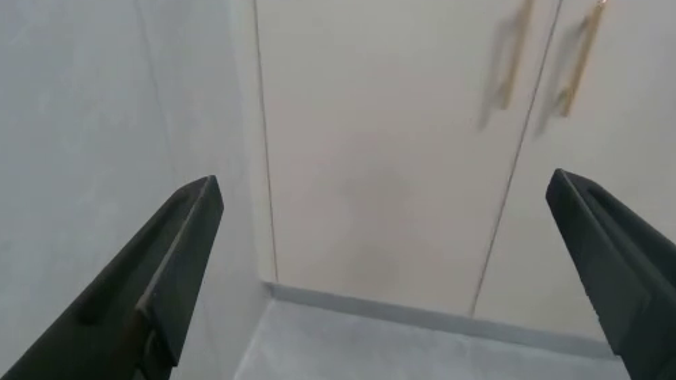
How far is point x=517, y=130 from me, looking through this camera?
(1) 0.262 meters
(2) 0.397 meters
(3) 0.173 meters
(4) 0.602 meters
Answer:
4
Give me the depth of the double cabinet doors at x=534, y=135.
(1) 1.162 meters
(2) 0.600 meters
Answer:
2
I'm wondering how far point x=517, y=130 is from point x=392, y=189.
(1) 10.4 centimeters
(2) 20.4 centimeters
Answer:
2
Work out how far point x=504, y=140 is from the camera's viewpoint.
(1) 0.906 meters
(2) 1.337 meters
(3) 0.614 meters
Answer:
3
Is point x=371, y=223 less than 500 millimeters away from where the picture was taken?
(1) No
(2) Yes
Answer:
1
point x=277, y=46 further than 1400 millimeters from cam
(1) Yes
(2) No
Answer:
2
